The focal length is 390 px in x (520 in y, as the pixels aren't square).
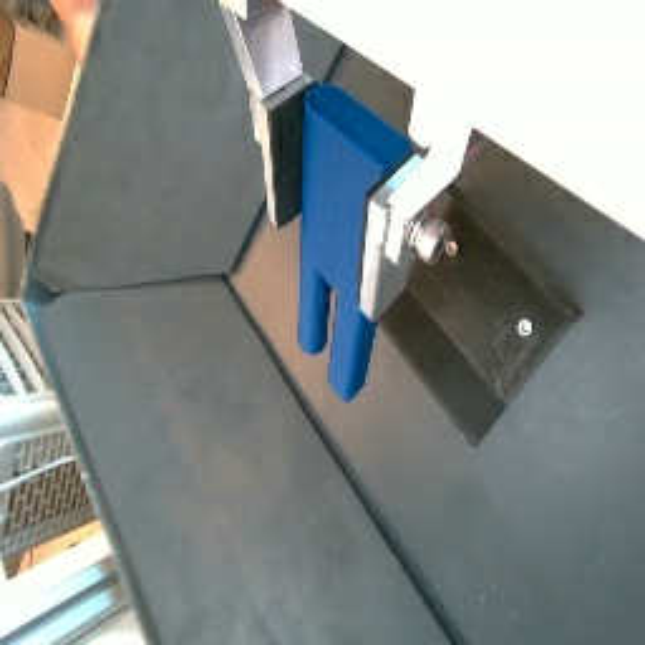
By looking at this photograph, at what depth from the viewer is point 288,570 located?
0.361m

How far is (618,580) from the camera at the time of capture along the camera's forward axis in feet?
0.939

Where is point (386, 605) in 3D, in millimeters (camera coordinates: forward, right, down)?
(352, 64, 192)

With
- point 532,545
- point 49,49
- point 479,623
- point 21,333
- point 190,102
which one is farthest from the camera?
point 49,49

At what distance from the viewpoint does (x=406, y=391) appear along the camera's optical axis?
37.0 centimetres

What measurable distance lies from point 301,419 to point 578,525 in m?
0.251

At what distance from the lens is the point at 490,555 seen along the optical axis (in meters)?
0.333

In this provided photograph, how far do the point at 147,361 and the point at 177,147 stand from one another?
0.182m

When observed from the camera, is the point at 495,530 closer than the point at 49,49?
Yes

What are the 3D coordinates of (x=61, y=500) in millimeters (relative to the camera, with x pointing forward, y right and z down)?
(1034, -673, 355)

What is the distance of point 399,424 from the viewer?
14.77 inches

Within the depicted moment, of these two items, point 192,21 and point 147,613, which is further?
point 192,21

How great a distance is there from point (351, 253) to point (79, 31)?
74.7cm

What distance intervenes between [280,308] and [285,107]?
0.325m

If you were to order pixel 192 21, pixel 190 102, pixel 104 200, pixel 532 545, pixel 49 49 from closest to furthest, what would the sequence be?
pixel 532 545 < pixel 192 21 < pixel 190 102 < pixel 104 200 < pixel 49 49

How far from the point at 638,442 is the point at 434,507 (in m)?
0.159

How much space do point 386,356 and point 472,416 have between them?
94mm

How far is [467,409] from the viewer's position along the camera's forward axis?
1.029ft

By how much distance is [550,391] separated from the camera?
0.307 metres

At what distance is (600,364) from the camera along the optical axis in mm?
289

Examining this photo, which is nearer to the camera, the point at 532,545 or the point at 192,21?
the point at 532,545

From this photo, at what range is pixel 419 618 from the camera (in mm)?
348

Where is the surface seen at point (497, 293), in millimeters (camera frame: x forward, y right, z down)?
(320, 149, -18)
